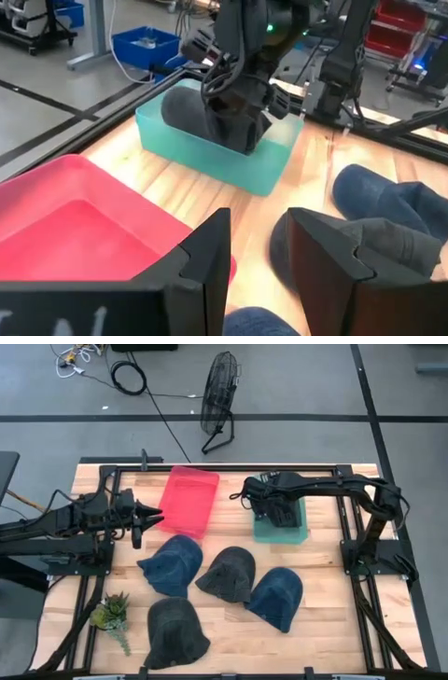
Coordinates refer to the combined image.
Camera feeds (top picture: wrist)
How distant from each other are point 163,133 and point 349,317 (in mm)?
449

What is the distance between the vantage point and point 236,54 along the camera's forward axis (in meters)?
0.336

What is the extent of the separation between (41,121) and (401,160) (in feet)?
6.777

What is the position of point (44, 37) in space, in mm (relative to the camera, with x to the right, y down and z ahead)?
(-1590, -1153, 2709)

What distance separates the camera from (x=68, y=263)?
337 millimetres

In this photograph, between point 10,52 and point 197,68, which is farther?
point 10,52

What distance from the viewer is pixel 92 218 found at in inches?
15.30

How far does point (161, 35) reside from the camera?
9.713ft

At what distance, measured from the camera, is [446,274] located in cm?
41.7

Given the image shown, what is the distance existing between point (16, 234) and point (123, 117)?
28.3 cm

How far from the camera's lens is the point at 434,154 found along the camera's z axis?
26.28 inches

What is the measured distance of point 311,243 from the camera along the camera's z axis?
0.258ft

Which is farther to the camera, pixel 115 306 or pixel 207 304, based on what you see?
pixel 207 304

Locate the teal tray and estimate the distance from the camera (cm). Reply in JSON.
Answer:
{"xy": [249, 167], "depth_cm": 45.3}

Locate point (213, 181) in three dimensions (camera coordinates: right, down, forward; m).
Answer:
(-0.017, 0.022, 0.486)

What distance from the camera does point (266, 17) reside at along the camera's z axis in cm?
29.7

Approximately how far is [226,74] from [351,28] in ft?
1.118

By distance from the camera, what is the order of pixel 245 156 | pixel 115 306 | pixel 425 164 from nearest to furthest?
pixel 115 306 → pixel 245 156 → pixel 425 164
